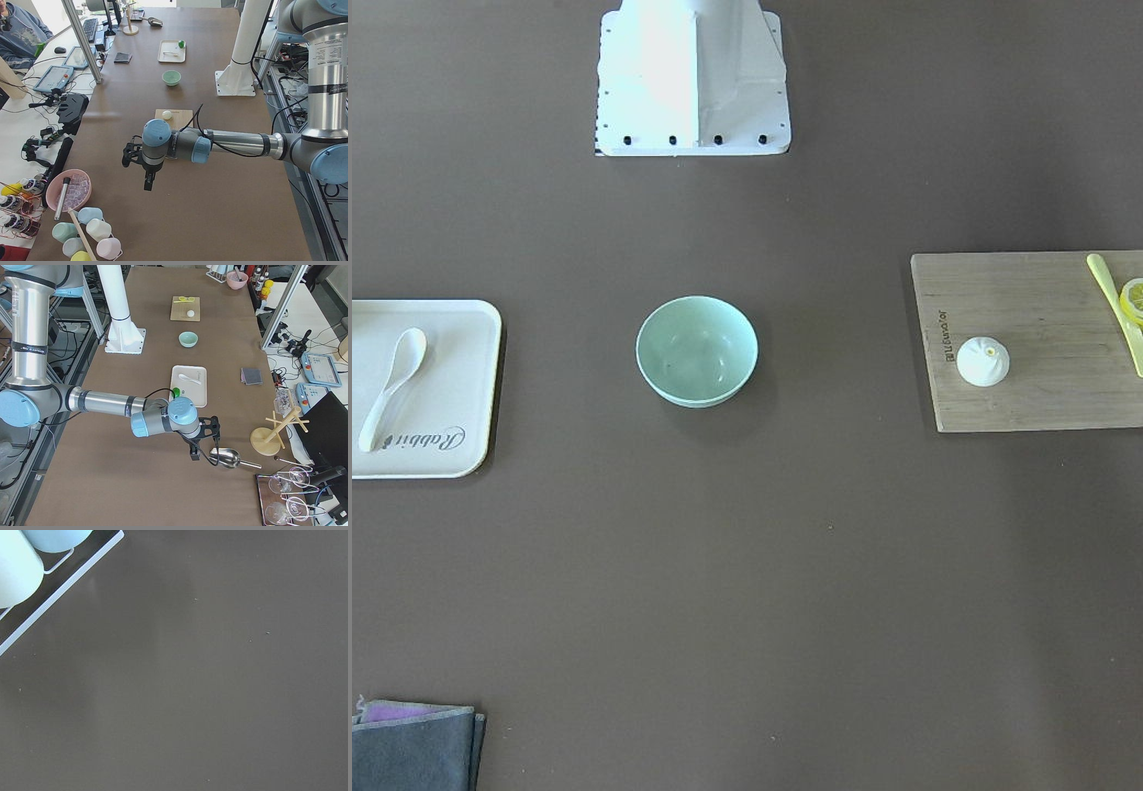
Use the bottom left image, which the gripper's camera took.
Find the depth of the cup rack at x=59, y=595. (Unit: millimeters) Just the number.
426

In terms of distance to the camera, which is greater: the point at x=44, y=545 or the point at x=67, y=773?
point at x=67, y=773

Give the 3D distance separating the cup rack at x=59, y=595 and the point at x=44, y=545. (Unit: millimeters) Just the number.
96

